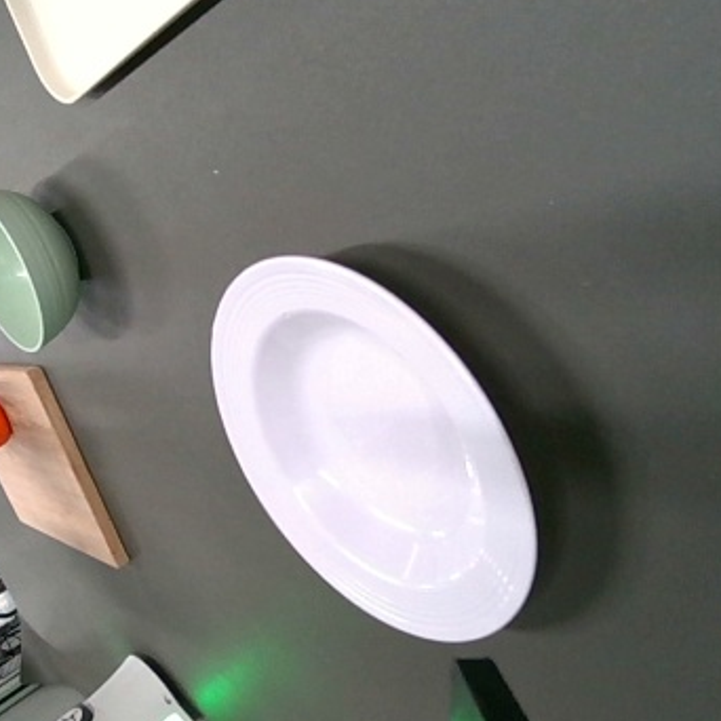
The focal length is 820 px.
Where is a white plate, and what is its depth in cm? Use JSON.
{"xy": [372, 445], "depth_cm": 44.3}
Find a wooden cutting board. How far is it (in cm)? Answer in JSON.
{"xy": [43, 473], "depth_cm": 94.5}
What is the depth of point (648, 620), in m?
0.359
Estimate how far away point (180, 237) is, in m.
0.514
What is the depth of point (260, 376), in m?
0.463
